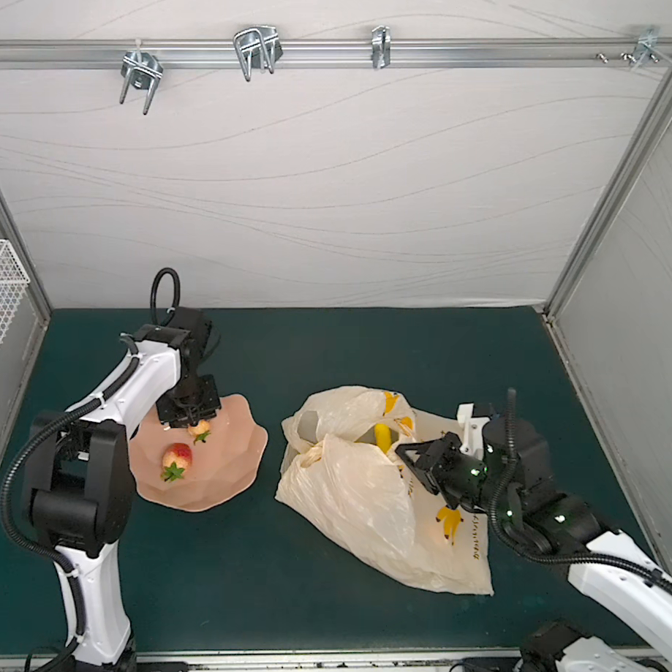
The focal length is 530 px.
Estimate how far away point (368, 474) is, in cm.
78.0
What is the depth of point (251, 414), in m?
0.995
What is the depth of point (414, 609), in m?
0.831
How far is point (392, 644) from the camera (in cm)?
79.3
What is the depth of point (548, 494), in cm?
61.6
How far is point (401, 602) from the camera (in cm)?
82.6
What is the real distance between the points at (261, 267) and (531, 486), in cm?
77.0
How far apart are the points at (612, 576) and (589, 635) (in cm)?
20.5
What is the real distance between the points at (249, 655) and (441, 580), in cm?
31.4
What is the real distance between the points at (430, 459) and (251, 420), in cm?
38.8
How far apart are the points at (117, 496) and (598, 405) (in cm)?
103.8
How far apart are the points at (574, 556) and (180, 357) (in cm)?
50.0
